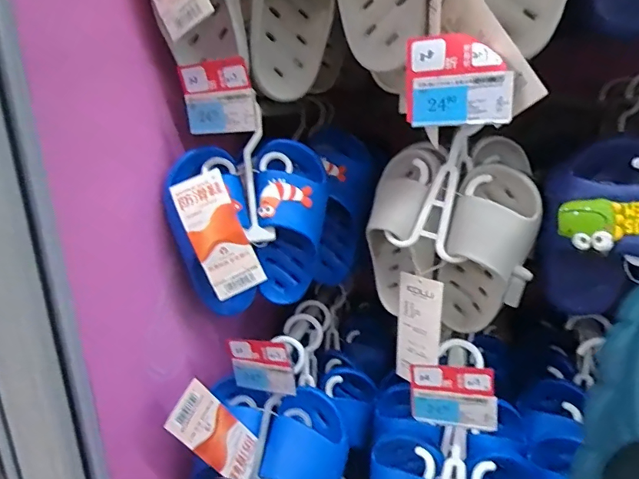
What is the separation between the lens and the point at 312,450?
1.841 ft

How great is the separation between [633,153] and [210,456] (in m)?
0.53

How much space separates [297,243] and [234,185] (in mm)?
117

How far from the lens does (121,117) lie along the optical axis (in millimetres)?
513

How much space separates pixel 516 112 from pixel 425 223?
0.526 feet

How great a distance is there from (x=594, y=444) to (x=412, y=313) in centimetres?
27.4

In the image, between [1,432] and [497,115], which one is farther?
[1,432]

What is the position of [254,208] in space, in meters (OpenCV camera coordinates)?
(-0.075, -0.036, 0.519)

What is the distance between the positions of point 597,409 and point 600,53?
0.56m

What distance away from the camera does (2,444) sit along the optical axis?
547mm

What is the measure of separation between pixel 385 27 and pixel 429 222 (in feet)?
0.69

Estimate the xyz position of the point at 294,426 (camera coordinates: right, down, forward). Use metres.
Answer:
(-0.032, 0.233, 0.565)

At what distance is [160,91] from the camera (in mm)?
543

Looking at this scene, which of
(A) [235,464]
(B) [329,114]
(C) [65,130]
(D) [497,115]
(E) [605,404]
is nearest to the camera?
(E) [605,404]

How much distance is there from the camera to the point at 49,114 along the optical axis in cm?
42.9

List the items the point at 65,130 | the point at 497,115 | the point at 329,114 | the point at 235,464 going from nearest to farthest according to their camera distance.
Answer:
the point at 497,115 → the point at 65,130 → the point at 235,464 → the point at 329,114

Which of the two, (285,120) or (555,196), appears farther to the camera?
(285,120)

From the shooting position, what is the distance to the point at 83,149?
0.51 meters

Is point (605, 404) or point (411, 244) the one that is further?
point (411, 244)

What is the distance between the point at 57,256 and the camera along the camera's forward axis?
0.40 m

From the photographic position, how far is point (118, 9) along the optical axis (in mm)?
441

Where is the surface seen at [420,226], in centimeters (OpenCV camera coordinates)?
(11.4, -1.5, 52.7)

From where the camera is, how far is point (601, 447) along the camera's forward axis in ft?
0.98
